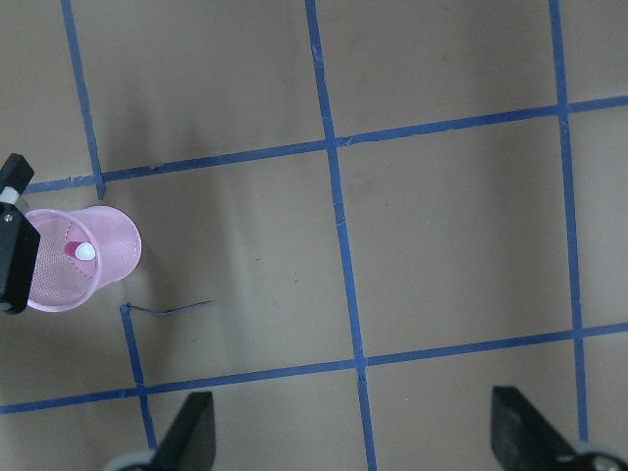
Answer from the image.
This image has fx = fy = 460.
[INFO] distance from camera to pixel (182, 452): 11 cm
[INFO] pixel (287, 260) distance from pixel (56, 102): 29 cm
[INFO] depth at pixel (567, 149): 46 cm
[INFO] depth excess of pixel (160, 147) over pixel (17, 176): 16 cm
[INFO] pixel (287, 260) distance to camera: 49 cm
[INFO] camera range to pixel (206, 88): 46 cm
